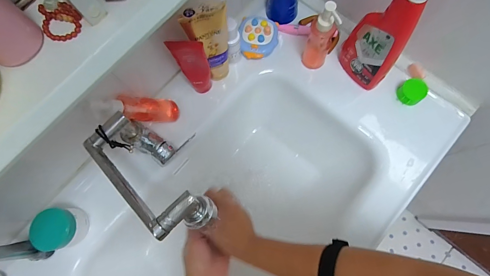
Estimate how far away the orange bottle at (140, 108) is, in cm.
50.0
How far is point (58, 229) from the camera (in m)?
0.455
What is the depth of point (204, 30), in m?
0.459
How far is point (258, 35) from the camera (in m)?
0.564
